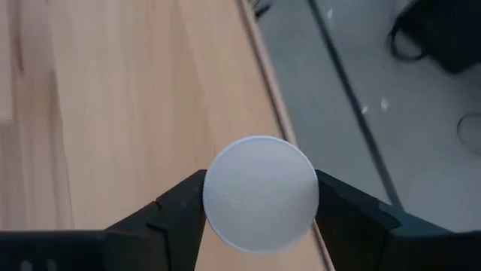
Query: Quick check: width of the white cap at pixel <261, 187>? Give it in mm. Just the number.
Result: 44
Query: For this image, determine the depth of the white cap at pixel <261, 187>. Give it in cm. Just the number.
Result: 9.1
